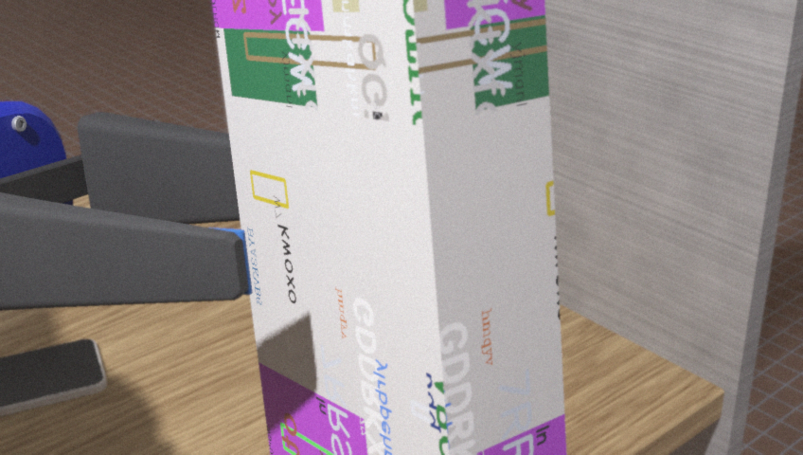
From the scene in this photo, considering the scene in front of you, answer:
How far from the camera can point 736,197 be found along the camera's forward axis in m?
0.733

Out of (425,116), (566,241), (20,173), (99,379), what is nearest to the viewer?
(425,116)

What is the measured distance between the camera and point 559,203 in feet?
2.852

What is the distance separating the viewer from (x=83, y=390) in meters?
0.803

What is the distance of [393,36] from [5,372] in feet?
2.293

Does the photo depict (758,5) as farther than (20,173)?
Yes

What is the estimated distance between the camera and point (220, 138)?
0.328m

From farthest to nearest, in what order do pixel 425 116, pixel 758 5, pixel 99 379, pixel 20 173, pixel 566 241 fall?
pixel 566 241 → pixel 99 379 → pixel 758 5 → pixel 20 173 → pixel 425 116

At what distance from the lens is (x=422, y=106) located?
21.1cm

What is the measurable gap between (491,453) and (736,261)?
55.6cm

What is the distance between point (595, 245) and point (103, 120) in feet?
1.858

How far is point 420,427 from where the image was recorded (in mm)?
238

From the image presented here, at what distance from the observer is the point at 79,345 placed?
85.4cm

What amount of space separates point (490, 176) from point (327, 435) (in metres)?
0.090

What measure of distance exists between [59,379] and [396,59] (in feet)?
2.199

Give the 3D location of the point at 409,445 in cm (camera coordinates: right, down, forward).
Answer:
(0.2, 5.0, 24.3)

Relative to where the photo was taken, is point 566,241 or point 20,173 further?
point 566,241

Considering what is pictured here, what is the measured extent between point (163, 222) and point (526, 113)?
87 mm

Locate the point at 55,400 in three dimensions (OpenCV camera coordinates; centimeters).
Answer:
(-26.0, 13.0, 79.8)

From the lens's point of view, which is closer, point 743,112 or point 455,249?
point 455,249

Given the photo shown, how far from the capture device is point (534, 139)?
0.231m

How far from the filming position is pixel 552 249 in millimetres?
240

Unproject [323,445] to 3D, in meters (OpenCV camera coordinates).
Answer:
(-0.020, 0.057, 0.278)
